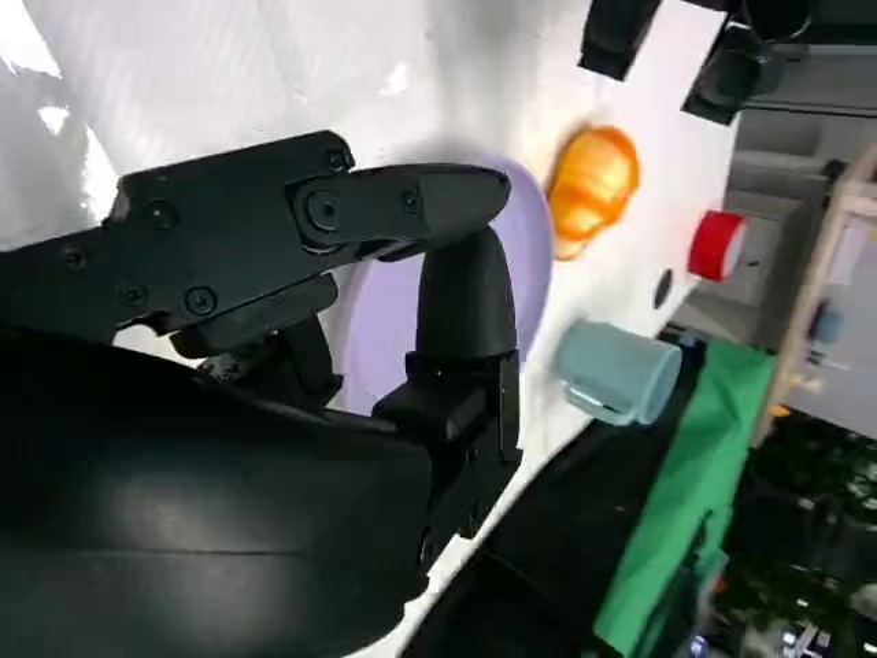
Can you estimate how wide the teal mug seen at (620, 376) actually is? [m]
0.112

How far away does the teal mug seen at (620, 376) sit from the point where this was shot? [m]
0.475

